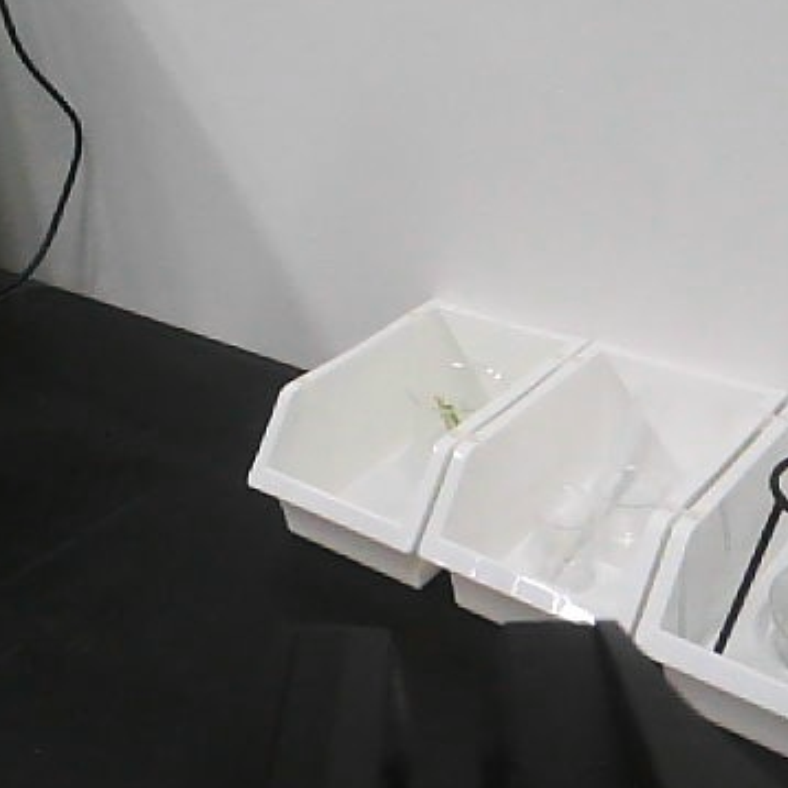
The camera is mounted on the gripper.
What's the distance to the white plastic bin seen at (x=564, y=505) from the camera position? 32.2 in
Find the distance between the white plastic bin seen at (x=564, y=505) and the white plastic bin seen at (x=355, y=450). 6.7 in
